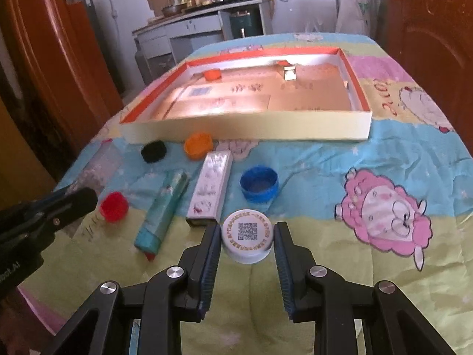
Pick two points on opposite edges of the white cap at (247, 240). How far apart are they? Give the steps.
Real size ≈ 3.1 cm
Opposite edges: (247, 209), (247, 264)
Size in pixels = 264 - 209 = 55 px
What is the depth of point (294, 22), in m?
1.724
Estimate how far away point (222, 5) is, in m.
1.358
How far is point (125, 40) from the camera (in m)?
2.170
